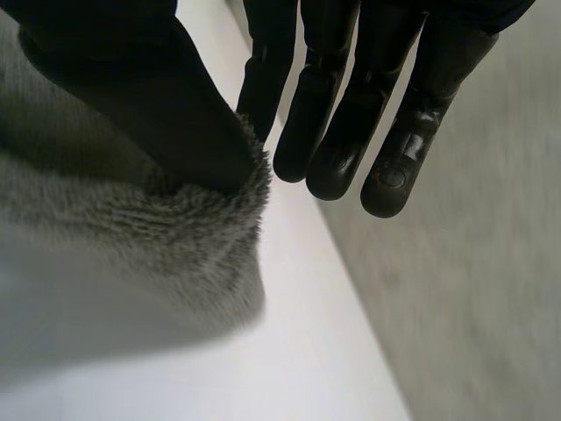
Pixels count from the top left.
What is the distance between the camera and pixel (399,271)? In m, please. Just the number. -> 0.620
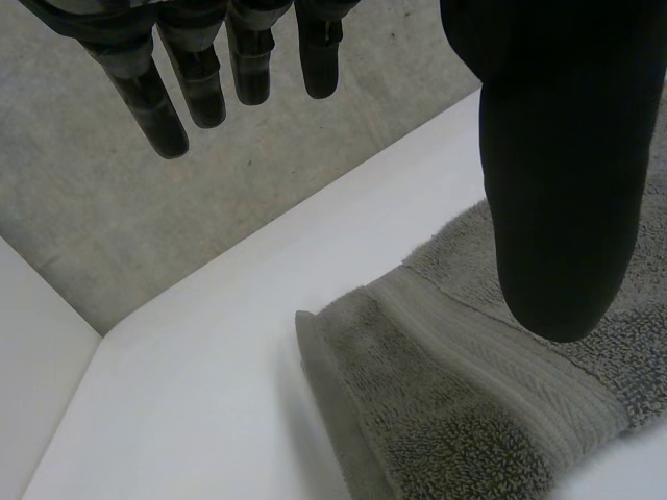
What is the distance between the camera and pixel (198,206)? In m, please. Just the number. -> 0.659
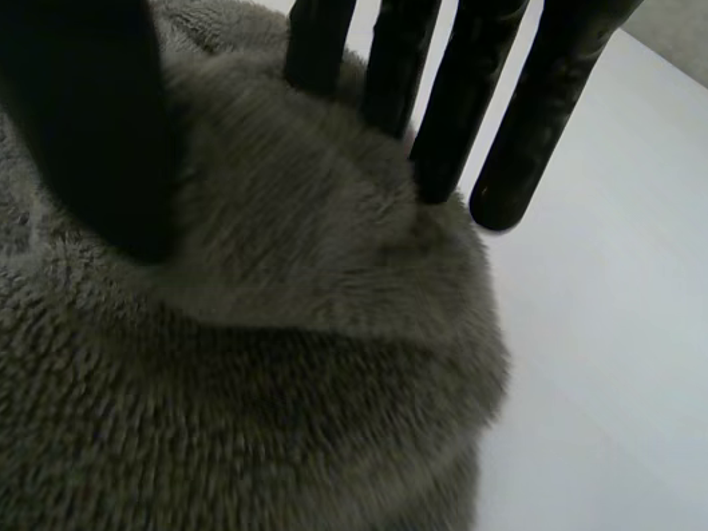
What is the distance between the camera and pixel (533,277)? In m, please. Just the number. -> 0.275
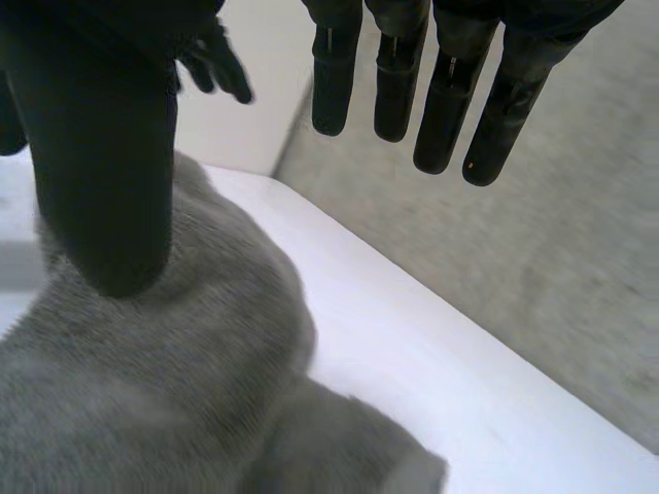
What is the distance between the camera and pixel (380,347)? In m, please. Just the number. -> 0.450
